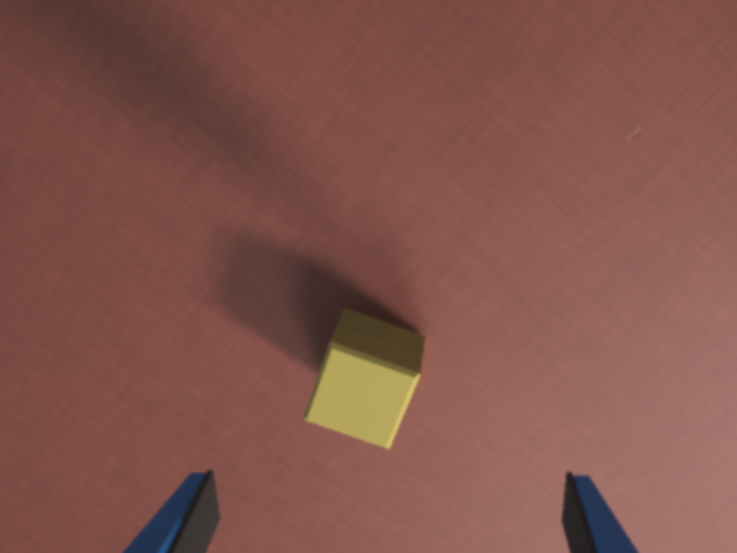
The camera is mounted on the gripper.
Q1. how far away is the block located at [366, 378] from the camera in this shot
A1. Approximately 20.2 centimetres.

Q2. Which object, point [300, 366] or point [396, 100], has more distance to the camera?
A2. Point [300, 366].

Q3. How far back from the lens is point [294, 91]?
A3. Approximately 20.5 centimetres.

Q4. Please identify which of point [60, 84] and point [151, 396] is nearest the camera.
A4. Point [60, 84].

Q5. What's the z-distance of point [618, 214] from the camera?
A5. Approximately 20.3 centimetres.

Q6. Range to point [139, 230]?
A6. Approximately 22.8 centimetres.

